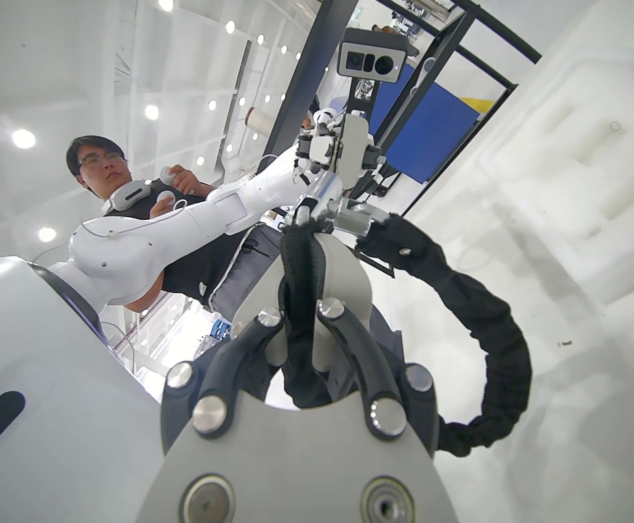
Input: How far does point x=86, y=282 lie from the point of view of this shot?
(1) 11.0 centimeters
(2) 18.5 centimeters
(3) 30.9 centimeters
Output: 3
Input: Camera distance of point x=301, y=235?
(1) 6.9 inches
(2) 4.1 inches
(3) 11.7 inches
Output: 2
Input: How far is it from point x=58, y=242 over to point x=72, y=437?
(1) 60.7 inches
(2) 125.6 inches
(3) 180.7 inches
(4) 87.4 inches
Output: 3
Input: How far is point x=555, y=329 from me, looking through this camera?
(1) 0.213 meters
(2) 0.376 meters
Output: 1
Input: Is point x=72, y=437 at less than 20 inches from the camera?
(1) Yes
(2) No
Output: 1
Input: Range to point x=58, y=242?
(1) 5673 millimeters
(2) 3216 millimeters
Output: 2
